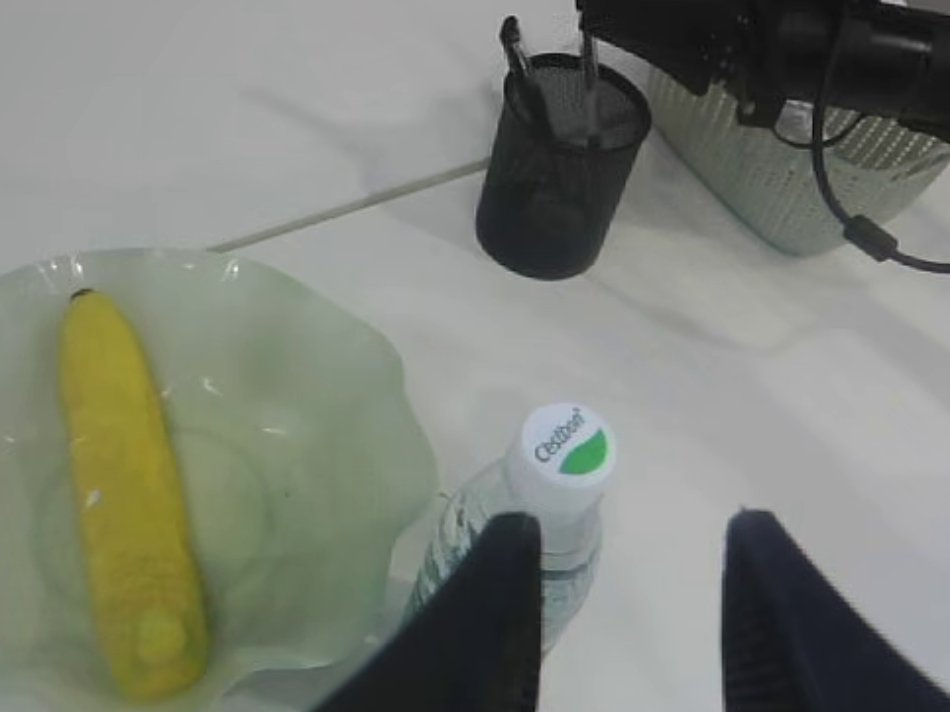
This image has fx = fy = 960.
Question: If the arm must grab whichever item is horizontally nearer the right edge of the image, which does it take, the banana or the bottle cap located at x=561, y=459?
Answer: The bottle cap.

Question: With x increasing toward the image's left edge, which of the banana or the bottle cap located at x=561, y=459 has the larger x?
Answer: The banana.

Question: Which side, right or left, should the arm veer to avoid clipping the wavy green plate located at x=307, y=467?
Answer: Right.

